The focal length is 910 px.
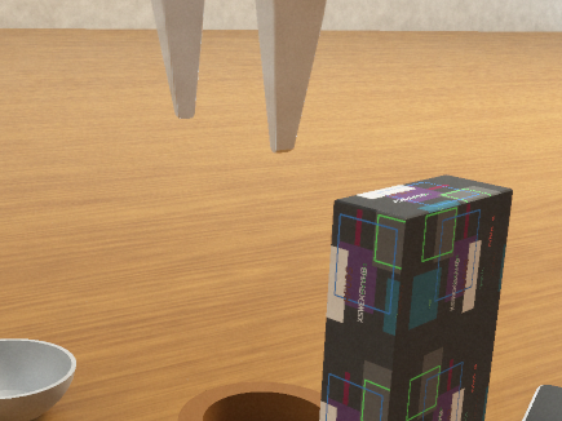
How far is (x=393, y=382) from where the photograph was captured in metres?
0.408

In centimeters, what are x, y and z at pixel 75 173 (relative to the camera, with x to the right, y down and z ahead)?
(-28.2, -5.1, 125.7)

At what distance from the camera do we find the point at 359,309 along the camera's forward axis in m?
0.412

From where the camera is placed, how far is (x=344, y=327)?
42.0 cm

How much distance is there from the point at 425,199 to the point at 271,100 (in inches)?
5.83

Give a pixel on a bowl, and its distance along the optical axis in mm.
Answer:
(0, 377), 610 mm

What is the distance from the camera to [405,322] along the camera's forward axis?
0.404 m

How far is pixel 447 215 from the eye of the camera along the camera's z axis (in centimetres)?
41.2

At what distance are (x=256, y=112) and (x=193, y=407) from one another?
1358mm

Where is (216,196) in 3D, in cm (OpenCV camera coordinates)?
(-8.3, -1.7, 116.7)

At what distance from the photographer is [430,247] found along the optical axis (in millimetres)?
407

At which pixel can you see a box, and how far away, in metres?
(407, 362), 0.413 metres

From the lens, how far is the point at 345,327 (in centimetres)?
42.0

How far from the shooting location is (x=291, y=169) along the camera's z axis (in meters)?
1.350

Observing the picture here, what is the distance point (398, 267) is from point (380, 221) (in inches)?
0.85
